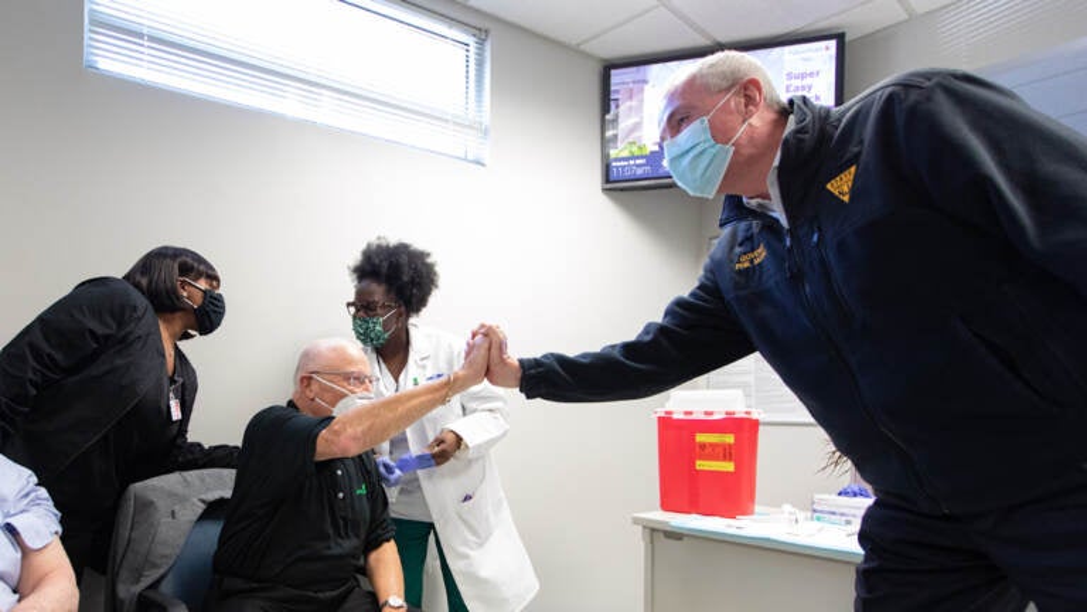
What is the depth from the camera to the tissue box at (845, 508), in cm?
206.9
